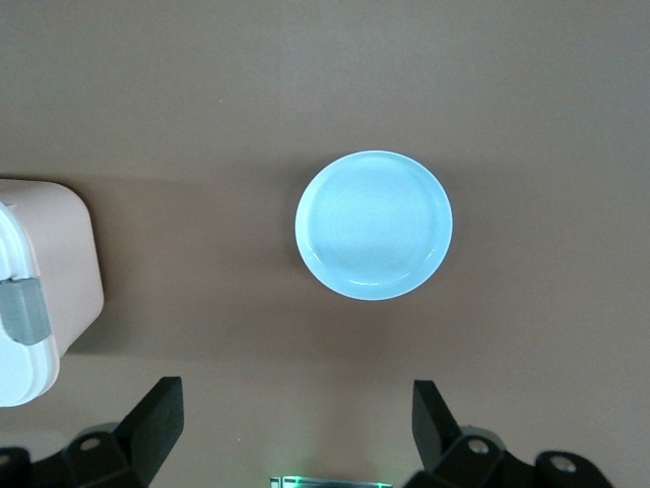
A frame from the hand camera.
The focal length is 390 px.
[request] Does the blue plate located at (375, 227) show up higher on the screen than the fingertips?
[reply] yes
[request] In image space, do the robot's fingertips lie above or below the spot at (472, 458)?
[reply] above
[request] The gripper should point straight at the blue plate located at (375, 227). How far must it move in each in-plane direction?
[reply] right: 7.2 cm / up: 4.5 cm
